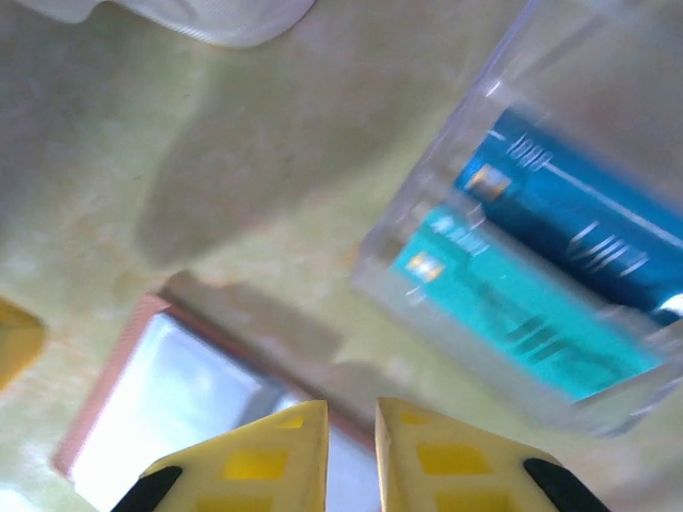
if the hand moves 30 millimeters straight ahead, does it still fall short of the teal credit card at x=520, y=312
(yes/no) yes
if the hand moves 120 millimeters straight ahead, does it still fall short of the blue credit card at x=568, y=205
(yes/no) no
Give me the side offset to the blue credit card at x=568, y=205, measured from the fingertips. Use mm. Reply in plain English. Close to 69 millimeters right.
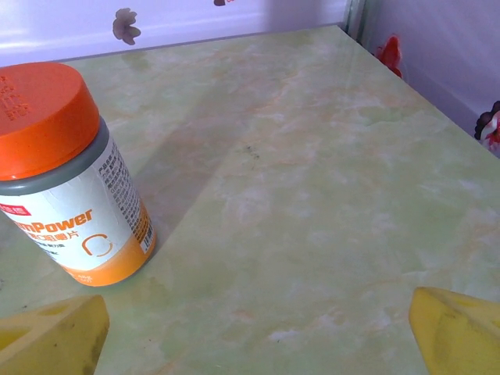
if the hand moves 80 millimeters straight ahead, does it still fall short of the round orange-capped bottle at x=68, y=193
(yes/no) no
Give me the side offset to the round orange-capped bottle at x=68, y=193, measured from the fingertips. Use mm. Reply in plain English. Close to 73 millimeters left.
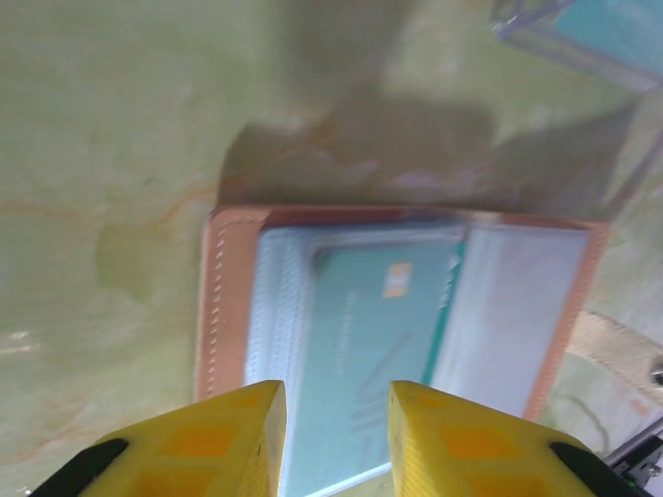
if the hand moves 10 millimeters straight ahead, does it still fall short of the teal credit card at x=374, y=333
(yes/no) yes
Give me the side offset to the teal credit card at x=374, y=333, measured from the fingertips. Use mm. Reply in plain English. Close to 11 millimeters right.
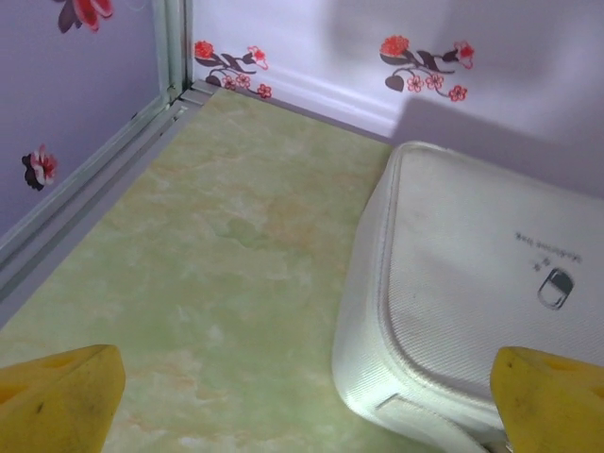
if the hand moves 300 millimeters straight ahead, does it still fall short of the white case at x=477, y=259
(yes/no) no
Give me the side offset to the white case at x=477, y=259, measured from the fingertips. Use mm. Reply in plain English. Close to 114 millimeters right.
